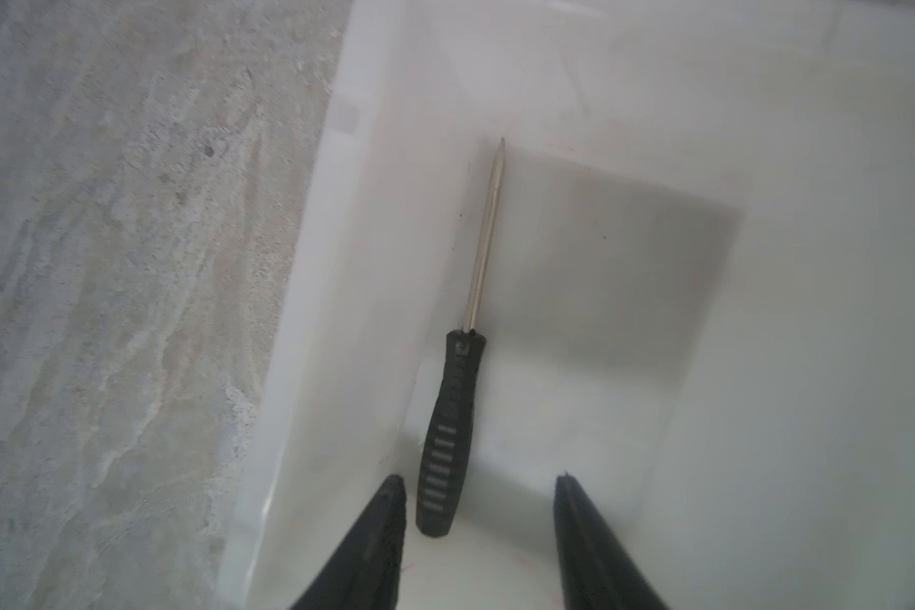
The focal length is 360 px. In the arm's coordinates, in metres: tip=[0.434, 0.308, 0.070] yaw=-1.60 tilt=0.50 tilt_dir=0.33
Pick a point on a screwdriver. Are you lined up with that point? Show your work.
Screwdriver: at (448, 435)
Where the gripper would land: (521, 423)
Gap right in the image ≈ -0.028 m
Gap up in the image ≈ -0.002 m
Image right, in the arm's axes = (cos(yaw), sin(yaw)) = (cos(-1.60), sin(-1.60)) = (-0.029, -1.000)
Image up, in the arm's axes = (-sin(yaw), cos(yaw)) = (1.000, -0.029)
Move = gap right × image right + gap up × image up = -0.028 × (-0.029, -1.000) + (-0.002) × (1.000, -0.029) = (-0.001, 0.028) m
Target = tip + move = (0.434, 0.308) + (-0.001, 0.028) = (0.433, 0.336) m
Length of the move = √((-0.001)² + 0.028²) = 0.028 m
Lined up (within 0.02 m)? 0.028 ≥ 0.02, so no
